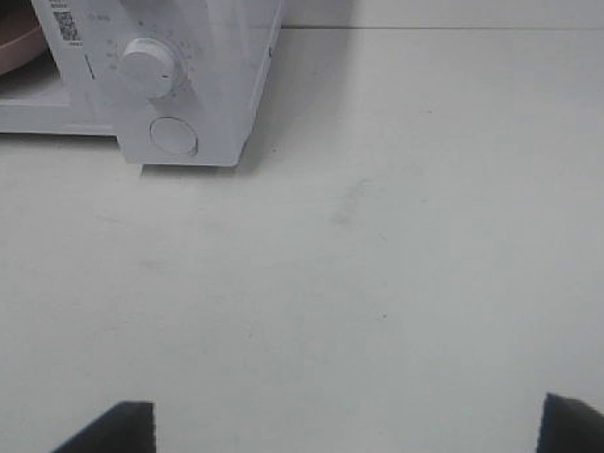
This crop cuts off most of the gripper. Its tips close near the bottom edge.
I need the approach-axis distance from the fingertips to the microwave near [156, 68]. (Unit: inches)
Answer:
14.4 in more.
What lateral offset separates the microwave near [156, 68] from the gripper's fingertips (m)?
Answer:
Something like 0.119 m left.
